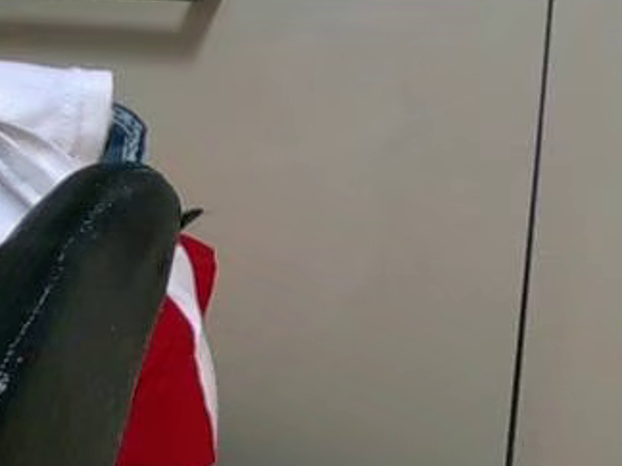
Q1. Work out how far the cabinet door at (377, 173) is from the camera's viewpoint. Answer in centimetres.
A1. Looks like 47 cm.

Q2. Estimate the camera's range to the spot at (58, 148). Answer in centimetres.
A2. That's 23 cm.

Q3. If you measured from the camera, would the spot at (6, 108) or the spot at (390, 271) be closer?
A3. The spot at (6, 108) is in front.

